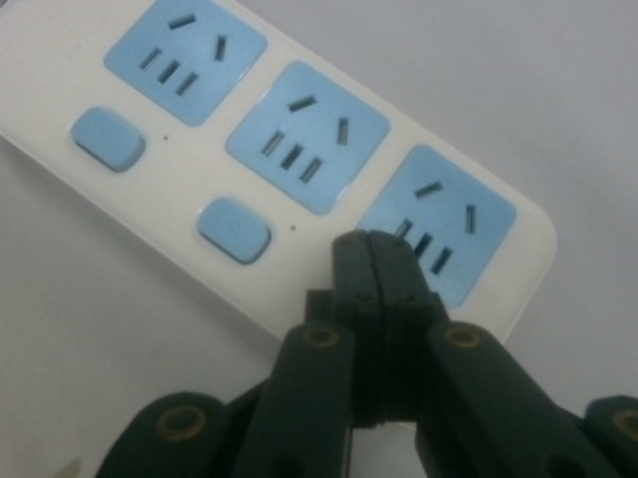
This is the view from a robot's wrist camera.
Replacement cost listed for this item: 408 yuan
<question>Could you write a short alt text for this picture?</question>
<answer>A dark robotic gripper reaches over a white power strip with blue outlets and buttons.</answer>
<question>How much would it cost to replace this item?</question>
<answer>408 yuan</answer>
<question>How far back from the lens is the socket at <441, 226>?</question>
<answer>It's 4.5 inches away.</answer>
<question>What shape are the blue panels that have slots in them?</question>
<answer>They are roughly square with rounded corners.</answer>
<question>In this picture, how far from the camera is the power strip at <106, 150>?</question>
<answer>It's 4.5 inches away.</answer>
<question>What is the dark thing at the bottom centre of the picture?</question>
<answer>A robotic gripper</answer>
